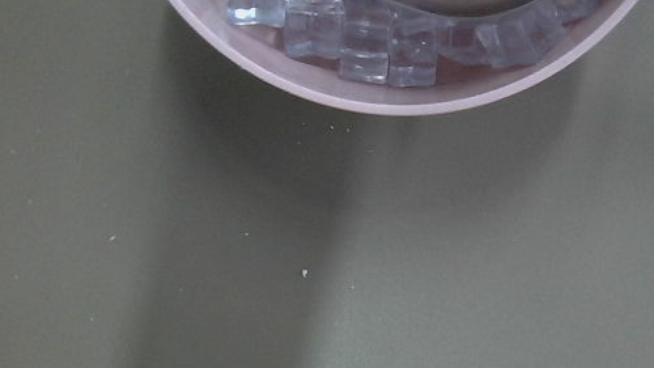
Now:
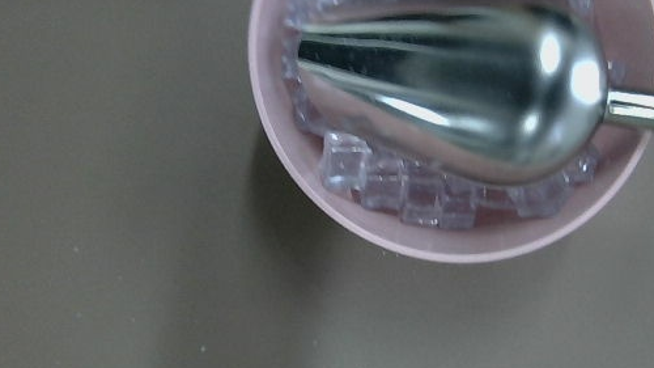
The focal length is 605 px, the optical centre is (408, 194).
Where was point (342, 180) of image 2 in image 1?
[253, 14]
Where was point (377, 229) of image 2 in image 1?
[291, 76]
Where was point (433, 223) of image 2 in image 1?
[382, 79]
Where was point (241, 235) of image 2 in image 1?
[158, 102]
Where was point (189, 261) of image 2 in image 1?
[97, 133]
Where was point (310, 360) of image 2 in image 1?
[244, 256]
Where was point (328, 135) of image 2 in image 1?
out of view
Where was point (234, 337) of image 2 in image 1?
[153, 226]
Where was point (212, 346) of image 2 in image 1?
[128, 236]
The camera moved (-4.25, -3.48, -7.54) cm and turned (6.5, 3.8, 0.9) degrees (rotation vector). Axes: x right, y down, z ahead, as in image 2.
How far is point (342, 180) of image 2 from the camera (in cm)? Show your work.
Same point in image 1: (253, 14)
Lens distortion: small
Without the rotation = (253, 14) rotated by (-6.5, -3.8, -0.9) degrees = (212, 87)
Parallax in x = 212 − 342 = -130 px
Pixels from centre = 212 − 408 = -196 px
Depth = (focal length × move right − pixels from centre × move ahead) / parallax = (605 × (-4.25) − (-196) × (-7.54)) / (-130) = (-2571.25 − 1477.84) / (-130) = -4049.09 / (-130) = 31.1 cm
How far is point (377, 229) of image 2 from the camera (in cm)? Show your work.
Same point in image 1: (291, 76)
Lens distortion: small
Without the rotation = (291, 76) rotated by (-6.5, -3.8, -0.9) degrees = (250, 147)
Parallax in x = 250 − 377 = -127 px
Pixels from centre = 250 − 408 = -158 px
Depth = (focal length × move right − pixels from centre × move ahead) / parallax = (605 × (-4.25) − (-158) × (-7.54)) / (-127) = (-2571.25 − 1191.32) / (-127) = -3762.57 / (-127) = 29.6 cm
